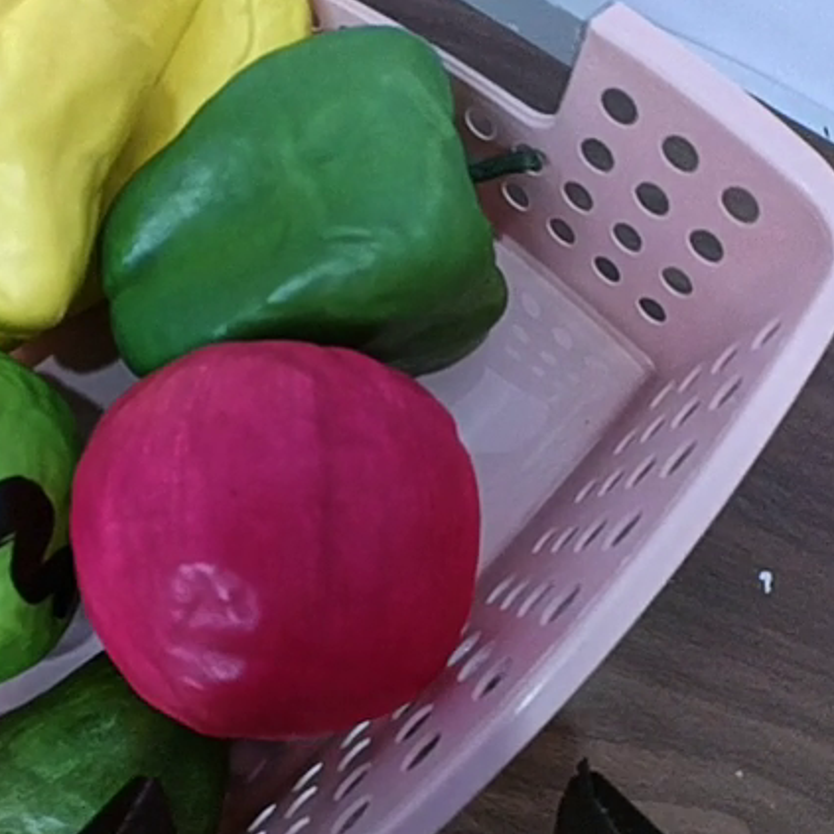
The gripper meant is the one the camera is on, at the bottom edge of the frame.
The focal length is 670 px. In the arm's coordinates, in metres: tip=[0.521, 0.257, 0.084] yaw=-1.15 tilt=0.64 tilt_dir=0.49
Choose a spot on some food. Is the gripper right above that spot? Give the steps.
Food: at (277, 505)
Where the gripper would land: (373, 815)
Gap right in the image ≈ -0.012 m
Gap up in the image ≈ 0.047 m
Image right, in the arm's axes = (cos(yaw), sin(yaw)) = (cos(-1.15), sin(-1.15)) = (0.408, -0.913)
Image up, in the arm's axes = (-sin(yaw), cos(yaw)) = (0.913, 0.408)
Move = gap right * image right + gap up * image up = -0.012 * (0.408, -0.913) + 0.047 * (0.913, 0.408) = (0.038, 0.030) m
Target = tip + move = (0.521, 0.257) + (0.038, 0.030) = (0.559, 0.287) m
Length of the move = sqrt(0.038^2 + 0.030^2) = 0.048 m
Lined up (within 0.02 m)? 0.048 >= 0.02, so no
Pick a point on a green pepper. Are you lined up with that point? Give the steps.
Green pepper: at (310, 213)
Where the gripper would land: (373, 815)
Gap right in the image ≈ -0.009 m
Gap up in the image ≈ 0.100 m
Image right, in the arm's axes = (cos(yaw), sin(yaw)) = (cos(-1.15), sin(-1.15)) = (0.408, -0.913)
Image up, in the arm's axes = (-sin(yaw), cos(yaw)) = (0.913, 0.408)
Move = gap right * image right + gap up * image up = -0.009 * (0.408, -0.913) + 0.100 * (0.913, 0.408) = (0.088, 0.049) m
Target = tip + move = (0.521, 0.257) + (0.088, 0.049) = (0.609, 0.306) m
Length of the move = sqrt(0.088^2 + 0.049^2) = 0.101 m
Lined up (within 0.02 m)? 0.101 >= 0.02, so no
